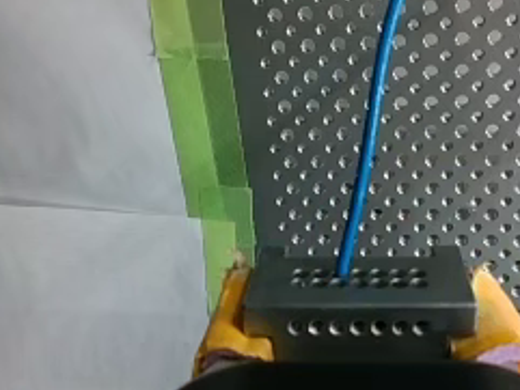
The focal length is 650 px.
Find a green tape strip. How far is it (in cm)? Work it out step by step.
Location: (219, 207)
Edges: (172, 117), (236, 107)
Apparent size = √((236 − 172)² + (117 − 107)²) = 65 px
Actual size ≈ 4.7 cm
Depth = focal length × actual size ÷ apparent size = 650 × 4.7 ÷ 65 = 47.0 cm
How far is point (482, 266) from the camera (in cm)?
46.8
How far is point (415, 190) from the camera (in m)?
0.453
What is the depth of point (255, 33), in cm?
42.8
